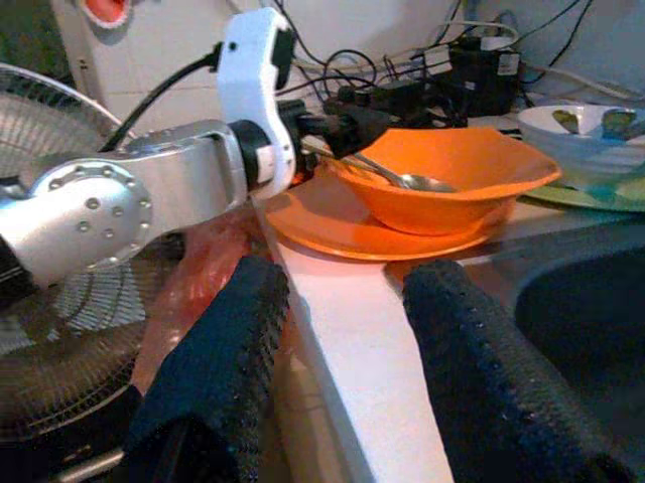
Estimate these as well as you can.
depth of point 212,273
50.9 centimetres
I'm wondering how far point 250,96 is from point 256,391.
23.6 centimetres
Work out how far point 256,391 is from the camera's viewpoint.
6.8 centimetres
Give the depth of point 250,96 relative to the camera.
26.9 centimetres
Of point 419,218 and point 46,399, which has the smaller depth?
Point 419,218
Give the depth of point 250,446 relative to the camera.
6.4 centimetres
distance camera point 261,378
7.2 centimetres
